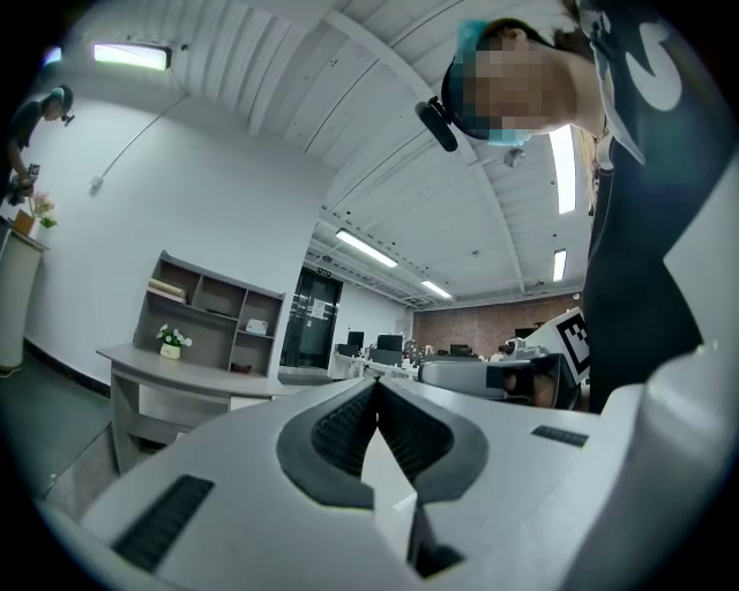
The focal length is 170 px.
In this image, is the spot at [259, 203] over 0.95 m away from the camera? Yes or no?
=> yes
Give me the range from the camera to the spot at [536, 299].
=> around 3.66 m
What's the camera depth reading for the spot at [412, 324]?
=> around 6.13 m
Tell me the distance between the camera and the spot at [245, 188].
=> around 1.15 m
